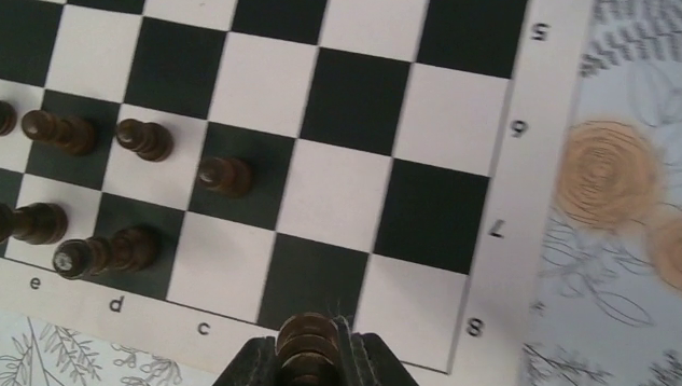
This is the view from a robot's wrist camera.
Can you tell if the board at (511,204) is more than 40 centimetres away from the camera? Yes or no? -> no
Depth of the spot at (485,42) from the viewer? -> 17.7 centimetres
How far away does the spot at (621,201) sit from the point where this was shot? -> 17.2 centimetres
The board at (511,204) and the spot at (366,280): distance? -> 6.0 centimetres
